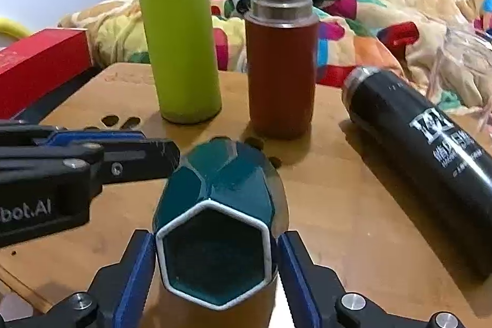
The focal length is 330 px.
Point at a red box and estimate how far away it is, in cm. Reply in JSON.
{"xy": [10, 79], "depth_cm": 50.2}
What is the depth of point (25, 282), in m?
0.201
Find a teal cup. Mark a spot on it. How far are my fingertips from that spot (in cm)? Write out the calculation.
Where the fingertips would meet: at (215, 249), depth ≈ 12.9 cm
Teal cup: at (203, 219), depth ≈ 12.0 cm
Forward = object depth - fingertip depth = 12.0 - 12.9 = -0.9 cm
Right of the fingertips ≈ -0.4 cm
Down from the fingertips ≈ -1.4 cm
Distance = √(forward² + right² + down²) = √((-0.9)² + (-0.4)² + (-1.4)²) = 1.7 cm
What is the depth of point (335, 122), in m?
0.305
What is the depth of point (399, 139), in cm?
21.9
